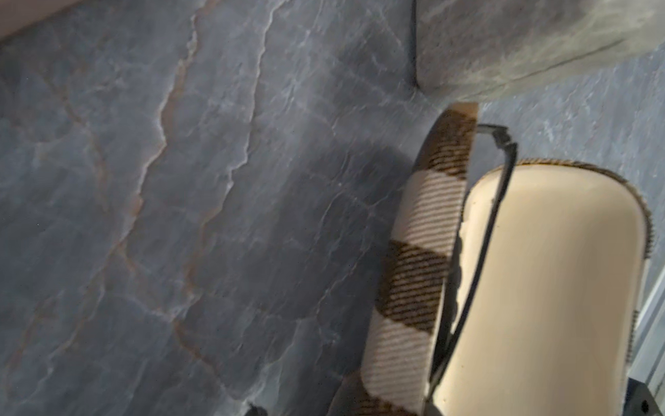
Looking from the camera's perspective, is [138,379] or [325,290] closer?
[138,379]

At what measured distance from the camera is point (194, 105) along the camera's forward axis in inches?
3.78

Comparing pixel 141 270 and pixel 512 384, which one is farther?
pixel 512 384

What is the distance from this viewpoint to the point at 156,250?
92 mm

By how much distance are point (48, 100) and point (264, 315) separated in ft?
0.246

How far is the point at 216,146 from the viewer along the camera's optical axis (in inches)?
3.88

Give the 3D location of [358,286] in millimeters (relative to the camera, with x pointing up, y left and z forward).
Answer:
(-26, -9, 119)

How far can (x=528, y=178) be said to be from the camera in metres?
0.116

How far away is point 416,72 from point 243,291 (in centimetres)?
9.2

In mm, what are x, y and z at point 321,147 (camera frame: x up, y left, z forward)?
(18, 4, 112)

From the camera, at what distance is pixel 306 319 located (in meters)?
0.111

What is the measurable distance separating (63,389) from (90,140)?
0.059 metres

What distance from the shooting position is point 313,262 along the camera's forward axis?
112mm

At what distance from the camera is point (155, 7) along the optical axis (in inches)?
3.61

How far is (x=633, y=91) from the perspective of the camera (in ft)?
0.616

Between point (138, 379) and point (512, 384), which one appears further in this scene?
point (512, 384)

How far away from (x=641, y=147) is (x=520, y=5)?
16.4 cm

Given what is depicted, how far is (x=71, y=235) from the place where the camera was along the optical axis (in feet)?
0.277

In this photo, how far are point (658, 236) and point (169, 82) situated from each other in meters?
0.271

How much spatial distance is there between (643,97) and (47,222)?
10.64 inches

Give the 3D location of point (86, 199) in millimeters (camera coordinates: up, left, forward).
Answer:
(2, 61, 86)
